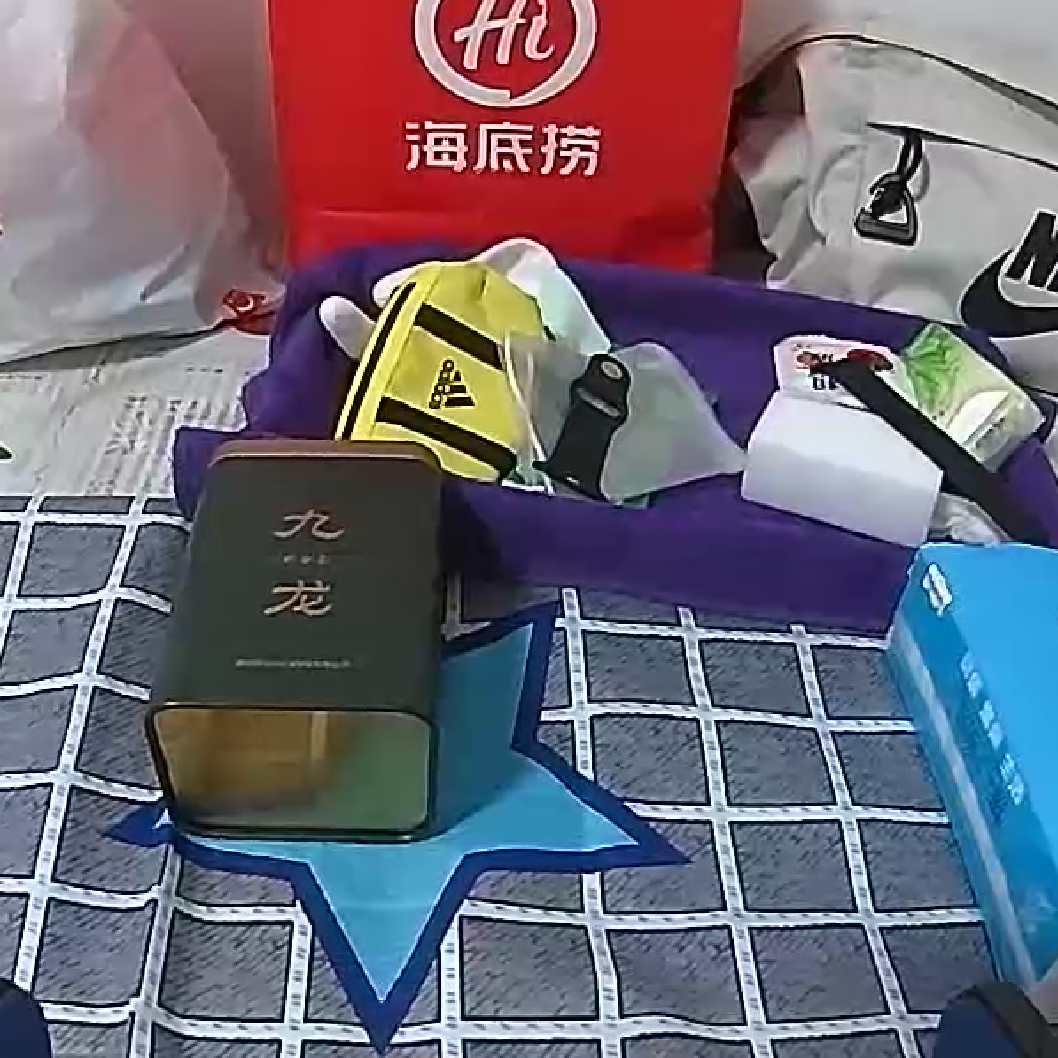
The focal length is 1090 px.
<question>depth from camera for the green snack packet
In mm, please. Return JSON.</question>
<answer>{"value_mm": 450}</answer>
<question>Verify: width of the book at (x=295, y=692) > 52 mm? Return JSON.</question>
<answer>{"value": true}</answer>
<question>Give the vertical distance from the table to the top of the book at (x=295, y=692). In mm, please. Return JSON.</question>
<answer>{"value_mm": 60}</answer>
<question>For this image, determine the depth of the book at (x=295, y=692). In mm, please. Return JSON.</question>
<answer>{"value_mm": 285}</answer>
